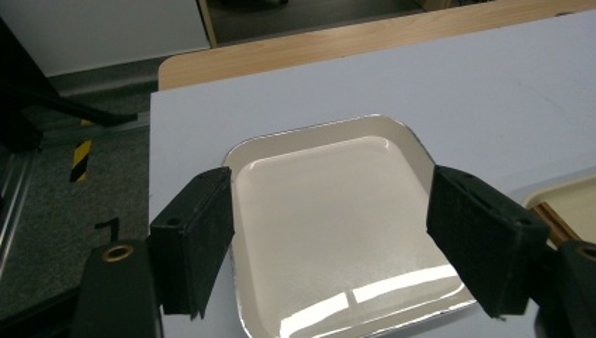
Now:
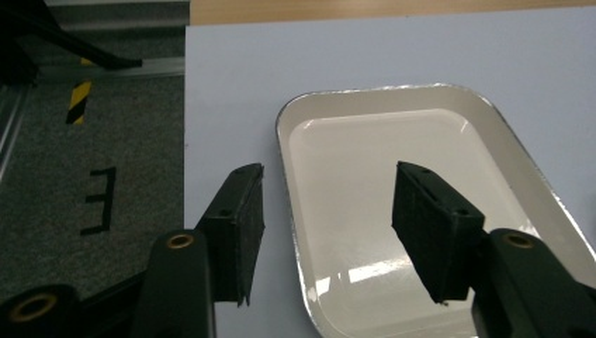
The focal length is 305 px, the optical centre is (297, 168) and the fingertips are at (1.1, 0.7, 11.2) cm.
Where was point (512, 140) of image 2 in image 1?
[425, 156]
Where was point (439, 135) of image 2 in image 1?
[368, 160]
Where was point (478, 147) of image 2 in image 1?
[402, 165]
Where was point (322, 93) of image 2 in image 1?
[260, 138]
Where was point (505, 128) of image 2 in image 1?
[419, 147]
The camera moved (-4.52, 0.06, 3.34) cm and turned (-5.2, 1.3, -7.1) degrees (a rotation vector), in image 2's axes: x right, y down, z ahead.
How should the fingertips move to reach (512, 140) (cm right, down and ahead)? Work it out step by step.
Same point in image 1: (425, 156)
Lens distortion: small
Without the rotation = (425, 156) rotated by (5.2, -1.3, 7.1) degrees = (420, 144)
Shift in x = 420 − 512 = -92 px
Pixels from centre = 420 − 297 = 123 px
Depth = (focal length × move right − pixels from centre × move ahead) / shift = (305 × (-4.52) − 123 × 3.34) / (-92) = (-1378.6 − 410.82) / (-92) = -1789.42 / (-92) = 19.5 cm
Right of the camera ≈ 13.9 cm
Down from the camera ≈ -1.8 cm
Offset = (right, down, depth) − fingertips = (13.9, -1.8, 19.5) − (1.1, 0.7, 11.2) = (12.8, -2.5, 8.3) cm
Would closing now pinch that exact spot? no
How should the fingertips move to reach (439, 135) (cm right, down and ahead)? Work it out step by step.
Same point in image 1: (368, 160)
Lens distortion: small
Without the rotation = (368, 160) rotated by (5.2, -1.3, 7.1) degrees = (363, 141)
Shift in x = 363 − 439 = -76 px
Pixels from centre = 363 − 297 = 66 px
Depth = (focal length × move right − pixels from centre × move ahead) / shift = (305 × (-4.52) − 66 × 3.34) / (-76) = (-1378.6 − 220.44) / (-76) = -1599.04 / (-76) = 21.0 cm
Right of the camera = (x − centre x) × depth / focal length = (439 − 297) × 21.0 / 305 = 9.8 cm
Down from the camera = (y − centre y) × depth / focal length = (135 − 168) × 21.0 / 305 = -2.3 cm
Offset = (right, down, depth) − fingertips = (9.8, -2.3, 21.0) − (1.1, 0.7, 11.2) = (8.7, -3.0, 9.8) cm
Would closing now pinch that exact spot? no
